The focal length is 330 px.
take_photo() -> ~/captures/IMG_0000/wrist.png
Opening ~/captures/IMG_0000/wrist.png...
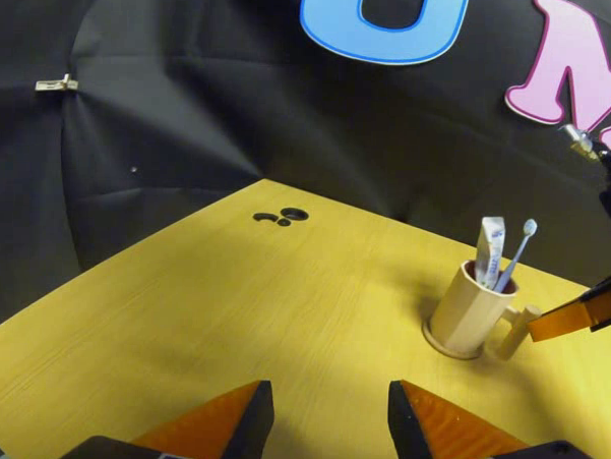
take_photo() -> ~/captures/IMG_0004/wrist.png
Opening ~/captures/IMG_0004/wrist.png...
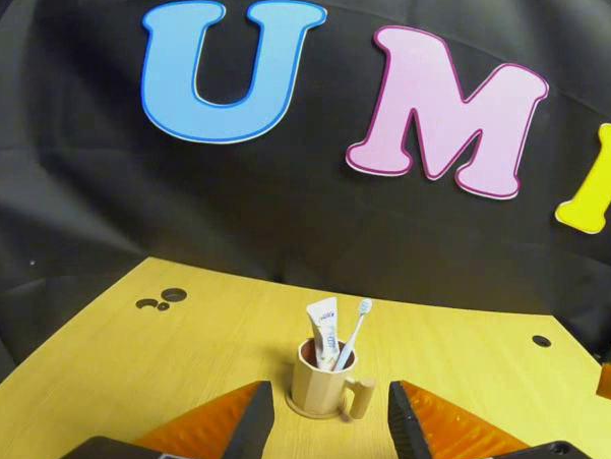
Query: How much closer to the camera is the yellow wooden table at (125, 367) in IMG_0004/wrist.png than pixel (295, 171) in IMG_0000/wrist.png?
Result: 31.4 cm
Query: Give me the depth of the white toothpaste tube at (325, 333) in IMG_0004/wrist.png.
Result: about 36.7 cm
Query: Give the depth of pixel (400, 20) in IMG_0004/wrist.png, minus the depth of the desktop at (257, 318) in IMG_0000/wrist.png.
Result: 10.2 cm
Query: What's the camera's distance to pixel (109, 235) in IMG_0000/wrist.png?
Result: about 64.1 cm
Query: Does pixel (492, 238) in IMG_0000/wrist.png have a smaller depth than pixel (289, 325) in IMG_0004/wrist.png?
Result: yes
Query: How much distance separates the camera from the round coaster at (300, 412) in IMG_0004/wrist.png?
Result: about 37.8 cm
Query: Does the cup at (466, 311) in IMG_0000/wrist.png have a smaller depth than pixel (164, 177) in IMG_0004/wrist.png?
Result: yes
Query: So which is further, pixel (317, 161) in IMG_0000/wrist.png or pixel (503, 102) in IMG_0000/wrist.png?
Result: pixel (317, 161) in IMG_0000/wrist.png
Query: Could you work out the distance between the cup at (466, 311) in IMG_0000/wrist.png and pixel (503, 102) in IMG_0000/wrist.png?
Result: about 41.9 cm
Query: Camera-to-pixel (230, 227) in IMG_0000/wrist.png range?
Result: about 51.3 cm
